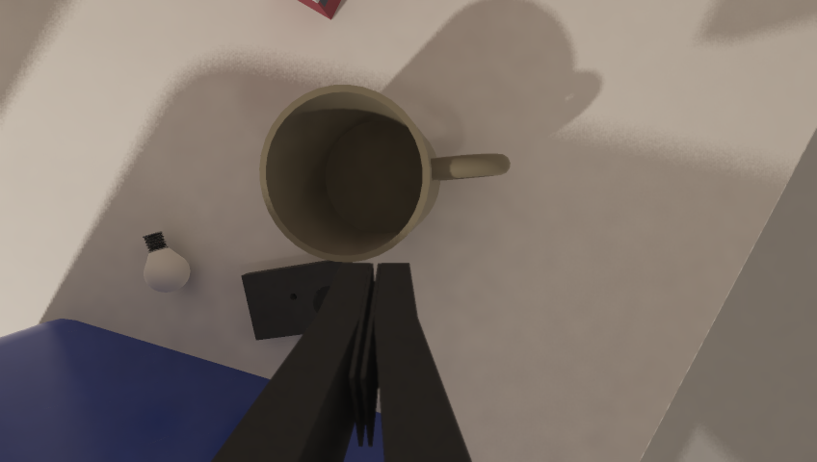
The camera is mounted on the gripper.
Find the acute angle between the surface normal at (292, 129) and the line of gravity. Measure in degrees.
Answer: 90 degrees
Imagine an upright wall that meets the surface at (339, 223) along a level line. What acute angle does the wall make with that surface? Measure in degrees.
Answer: 0 degrees
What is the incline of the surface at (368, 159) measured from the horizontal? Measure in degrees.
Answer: 0 degrees
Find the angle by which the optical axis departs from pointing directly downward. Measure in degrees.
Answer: 11 degrees
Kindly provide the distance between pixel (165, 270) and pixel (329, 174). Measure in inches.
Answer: 4.8 inches
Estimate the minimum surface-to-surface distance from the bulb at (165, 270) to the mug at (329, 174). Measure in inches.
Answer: 4.1 inches
